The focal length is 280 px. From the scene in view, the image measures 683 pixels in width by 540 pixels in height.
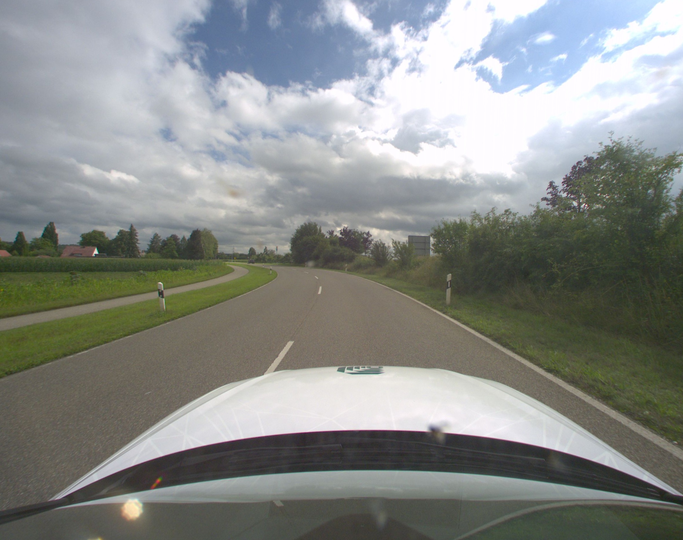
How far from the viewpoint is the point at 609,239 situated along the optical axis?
7038 mm

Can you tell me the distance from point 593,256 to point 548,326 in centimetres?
239

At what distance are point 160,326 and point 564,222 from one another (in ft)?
40.4

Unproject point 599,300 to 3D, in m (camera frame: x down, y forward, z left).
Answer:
(0.70, 6.29, -6.04)

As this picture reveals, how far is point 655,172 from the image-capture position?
19.8 feet

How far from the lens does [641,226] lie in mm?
6187

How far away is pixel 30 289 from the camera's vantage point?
13067mm

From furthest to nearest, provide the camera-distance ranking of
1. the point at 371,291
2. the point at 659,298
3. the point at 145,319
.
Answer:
the point at 371,291
the point at 145,319
the point at 659,298

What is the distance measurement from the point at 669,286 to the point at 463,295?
6.20 metres

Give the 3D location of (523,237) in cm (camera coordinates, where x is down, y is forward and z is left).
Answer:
(-113, 951, -640)

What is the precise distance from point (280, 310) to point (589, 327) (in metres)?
8.15

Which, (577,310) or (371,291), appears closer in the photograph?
(577,310)

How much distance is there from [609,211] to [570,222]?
94.5 inches

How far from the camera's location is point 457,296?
37.0 ft

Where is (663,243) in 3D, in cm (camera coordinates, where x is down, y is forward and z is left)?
(-61, 617, -755)

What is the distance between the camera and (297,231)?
255 ft

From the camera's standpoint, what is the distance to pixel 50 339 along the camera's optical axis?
678 cm

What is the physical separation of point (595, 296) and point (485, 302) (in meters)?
3.50

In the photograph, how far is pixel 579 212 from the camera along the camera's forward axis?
6.59 meters

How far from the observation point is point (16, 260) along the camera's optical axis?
163ft

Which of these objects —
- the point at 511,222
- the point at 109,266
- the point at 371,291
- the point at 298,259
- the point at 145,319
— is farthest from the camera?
the point at 298,259

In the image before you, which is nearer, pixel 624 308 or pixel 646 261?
pixel 624 308

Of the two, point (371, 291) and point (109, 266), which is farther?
point (109, 266)
